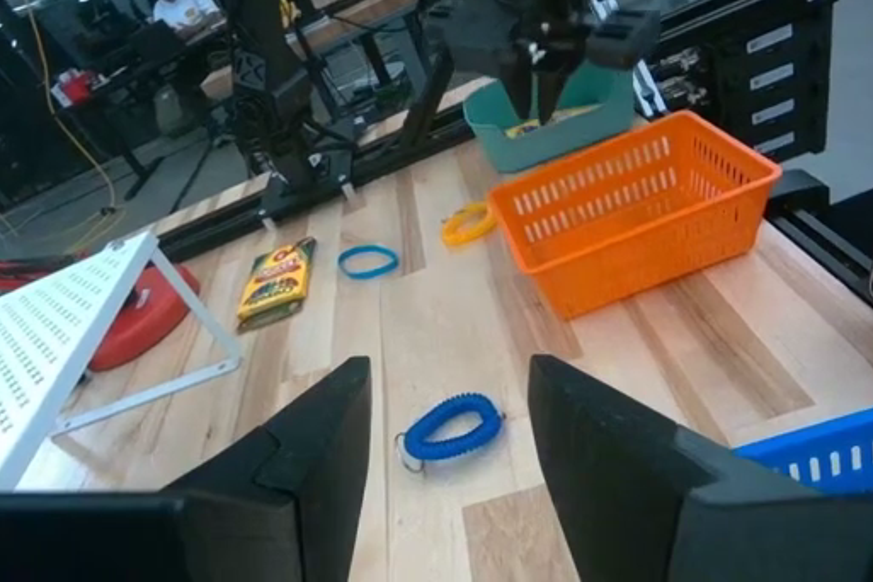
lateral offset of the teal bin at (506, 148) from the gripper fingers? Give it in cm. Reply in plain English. For the teal bin: 8.3 centimetres to the right.
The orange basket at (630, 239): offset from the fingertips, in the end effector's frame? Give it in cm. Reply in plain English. It's 11.8 centimetres to the right, 3.0 centimetres down and 20.9 centimetres forward.
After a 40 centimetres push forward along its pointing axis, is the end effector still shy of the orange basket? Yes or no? no
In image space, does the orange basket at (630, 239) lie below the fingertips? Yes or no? No.
